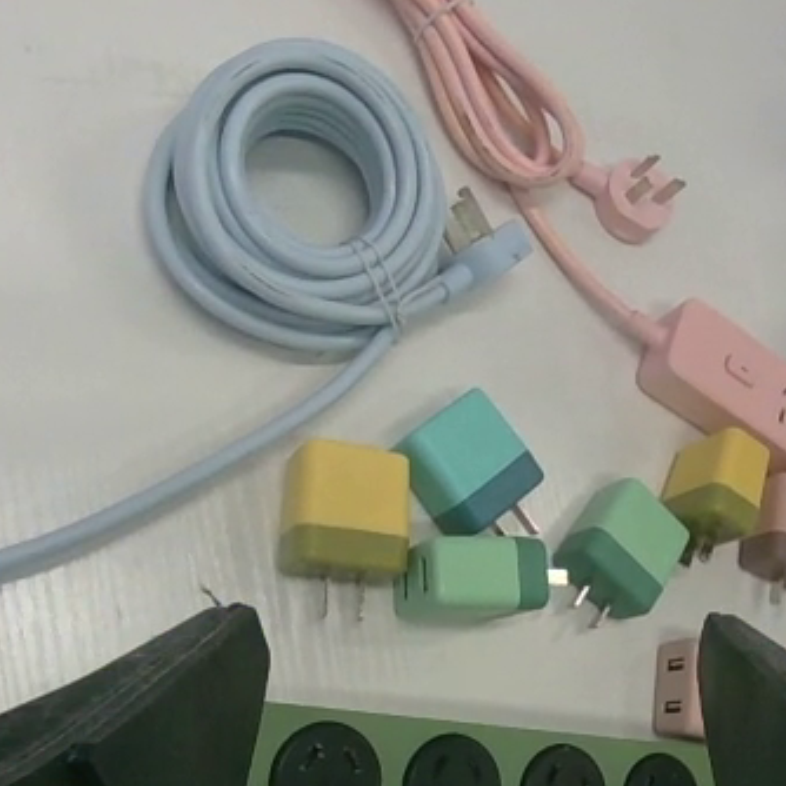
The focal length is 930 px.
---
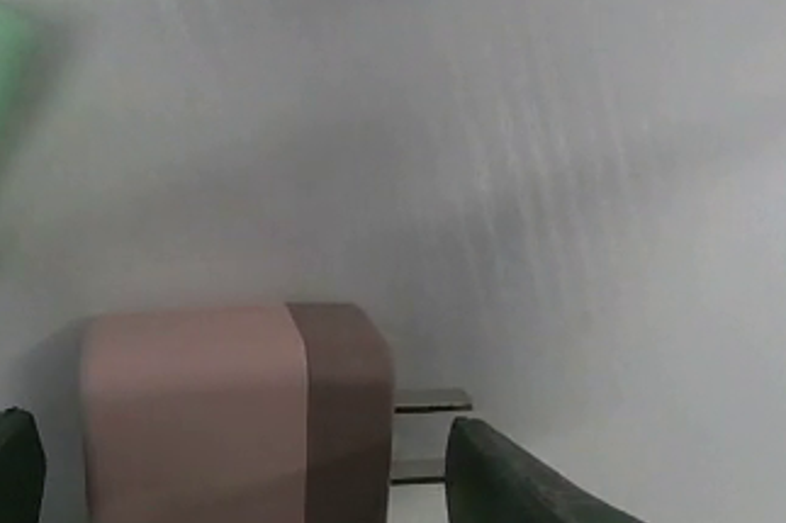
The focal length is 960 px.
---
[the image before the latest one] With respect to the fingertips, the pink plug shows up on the right side of the frame.
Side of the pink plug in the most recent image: left.
